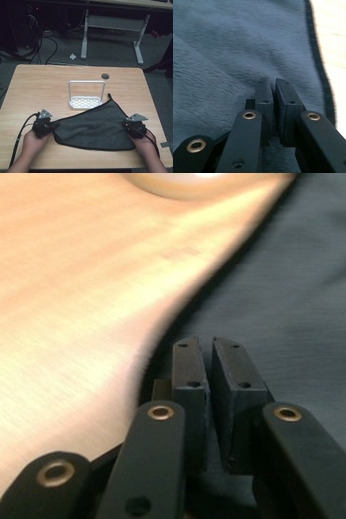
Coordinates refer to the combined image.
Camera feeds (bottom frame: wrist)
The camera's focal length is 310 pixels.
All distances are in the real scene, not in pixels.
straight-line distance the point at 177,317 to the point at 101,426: 5.5 centimeters
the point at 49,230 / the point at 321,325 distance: 13.2 centimeters
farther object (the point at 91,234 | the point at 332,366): the point at 91,234
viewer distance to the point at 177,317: 13.7 centimeters
